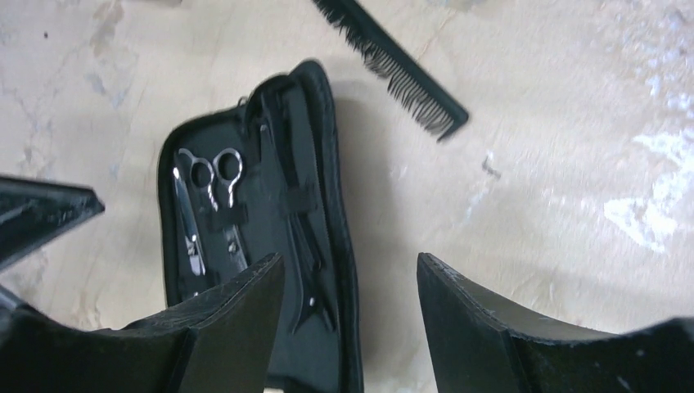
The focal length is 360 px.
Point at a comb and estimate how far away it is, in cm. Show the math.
Position in the image: (434, 108)
Edges: (376, 74), (401, 49)
Span in pixels = √((401 − 376)² + (74 − 49)²) = 35 px
Physical span ≈ 2.2 cm
Distance from the camera = focal length × physical span ÷ span in pixels = 360 × 2.2 ÷ 35 = 22.6 cm
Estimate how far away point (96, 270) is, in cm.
35.3
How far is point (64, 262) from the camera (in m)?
0.375
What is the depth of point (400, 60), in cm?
22.9
